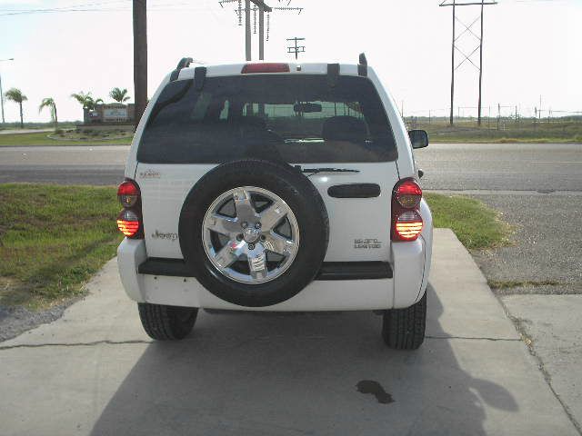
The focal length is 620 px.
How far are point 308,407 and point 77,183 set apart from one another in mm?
11677

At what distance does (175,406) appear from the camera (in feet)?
11.4

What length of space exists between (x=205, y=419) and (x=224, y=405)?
172mm

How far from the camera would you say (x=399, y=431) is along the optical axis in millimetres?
3166

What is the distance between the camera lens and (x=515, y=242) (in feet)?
24.1

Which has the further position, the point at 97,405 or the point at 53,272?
the point at 53,272

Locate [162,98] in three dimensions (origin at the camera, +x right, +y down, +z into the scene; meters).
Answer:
(-0.82, -0.76, 3.97)

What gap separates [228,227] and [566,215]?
23.2 ft

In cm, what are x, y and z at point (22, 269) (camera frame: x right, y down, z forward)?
(-271, 52, 631)

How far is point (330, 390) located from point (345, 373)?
258 mm

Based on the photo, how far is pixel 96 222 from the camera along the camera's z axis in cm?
866

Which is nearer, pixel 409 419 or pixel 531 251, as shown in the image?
pixel 409 419

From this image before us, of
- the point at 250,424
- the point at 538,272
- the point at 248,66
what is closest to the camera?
the point at 250,424

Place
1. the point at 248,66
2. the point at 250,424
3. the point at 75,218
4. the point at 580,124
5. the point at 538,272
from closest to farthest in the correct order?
the point at 250,424, the point at 248,66, the point at 538,272, the point at 75,218, the point at 580,124

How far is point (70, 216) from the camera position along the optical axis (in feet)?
29.6

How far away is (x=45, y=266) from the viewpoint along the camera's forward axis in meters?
6.43

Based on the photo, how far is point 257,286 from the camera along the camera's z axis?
3.45 metres

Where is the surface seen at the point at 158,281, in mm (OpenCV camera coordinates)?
(-799, 382, 3773)

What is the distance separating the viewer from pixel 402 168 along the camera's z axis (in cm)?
358

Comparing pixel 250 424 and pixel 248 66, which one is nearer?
pixel 250 424

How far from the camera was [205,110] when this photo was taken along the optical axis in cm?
388

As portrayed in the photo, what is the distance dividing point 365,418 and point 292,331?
4.85 feet

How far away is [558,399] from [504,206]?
23.4 ft
